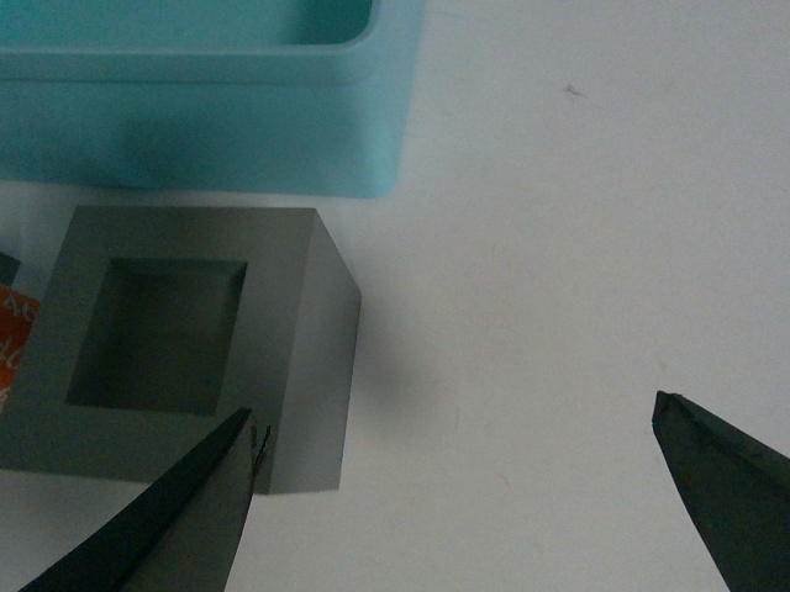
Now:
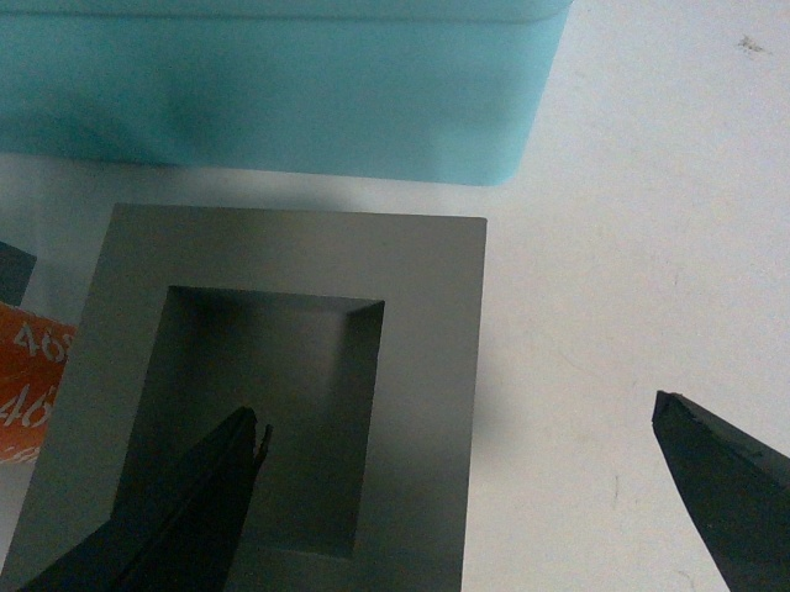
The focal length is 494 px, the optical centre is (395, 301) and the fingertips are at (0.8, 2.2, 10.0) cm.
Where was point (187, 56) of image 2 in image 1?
[133, 109]
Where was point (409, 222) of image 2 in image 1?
[268, 213]
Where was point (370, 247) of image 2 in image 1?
[242, 228]
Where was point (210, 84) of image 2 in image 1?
[151, 129]
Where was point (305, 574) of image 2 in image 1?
[179, 432]
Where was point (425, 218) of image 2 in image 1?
[276, 209]
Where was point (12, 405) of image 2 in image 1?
[0, 349]
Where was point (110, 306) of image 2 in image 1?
[68, 273]
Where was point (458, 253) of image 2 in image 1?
[295, 231]
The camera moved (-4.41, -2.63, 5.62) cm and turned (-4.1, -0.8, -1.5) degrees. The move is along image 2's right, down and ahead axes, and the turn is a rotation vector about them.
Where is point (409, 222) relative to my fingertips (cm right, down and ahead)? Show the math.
Same point in image 1: (268, 213)
Lens distortion: small
Without the rotation = (268, 213) rotated by (4.1, 0.8, 1.5) degrees = (276, 173)
Shift in x = 276 - 409 = -133 px
Pixels from centre = 276 - 395 = -119 px
Depth = (focal length * move right - pixels from centre * move ahead) / shift = (494 * (-4.41) - (-119) * 5.62) / (-133) = (-2178.54 - (-668.78)) / (-133) = -1509.76 / (-133) = 11.4 cm
Right of the camera = (x - centre x) * depth / focal length = (409 - 395) * 11.4 / 494 = 0.3 cm
Down from the camera = (y - centre y) * depth / focal length = (222 - 301) * 11.4 / 494 = -1.8 cm
From the fingertips = (right, down, depth) - fingertips = (0.3, -1.8, 11.4) - (0.8, 2.2, 10.0) = (-0.5, -4.0, 1.4) cm
Would closing now pinch that exact spot? no
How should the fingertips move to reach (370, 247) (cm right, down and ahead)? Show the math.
Same point in image 1: (242, 228)
Lens distortion: small
Without the rotation = (242, 228) rotated by (4.1, 0.8, 1.5) degrees = (250, 188)
Shift in x = 250 - 370 = -120 px
Pixels from centre = 250 - 395 = -145 px
Depth = (focal length * move right - pixels from centre * move ahead) / shift = (494 * (-4.41) - (-145) * 5.62) / (-120) = (-2178.54 - (-814.9)) / (-120) = -1363.64 / (-120) = 11.4 cm
Right of the camera = (x - centre x) * depth / focal length = (370 - 395) * 11.4 / 494 = -0.6 cm
Down from the camera = (y - centre y) * depth / focal length = (247 - 301) * 11.4 / 494 = -1.2 cm
From the fingertips = (right, down, depth) - fingertips = (-0.6, -1.2, 11.4) - (0.8, 2.2, 10.0) = (-1.4, -3.4, 1.4) cm
Would closing now pinch that exact spot? no
